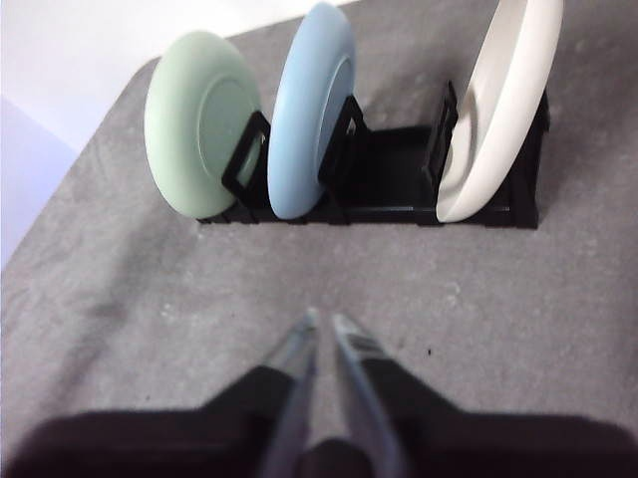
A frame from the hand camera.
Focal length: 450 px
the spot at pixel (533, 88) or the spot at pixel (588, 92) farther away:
the spot at pixel (588, 92)
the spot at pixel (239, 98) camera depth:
49.9 cm
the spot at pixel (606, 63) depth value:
41.7 cm
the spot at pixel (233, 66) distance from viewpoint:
48.0 cm
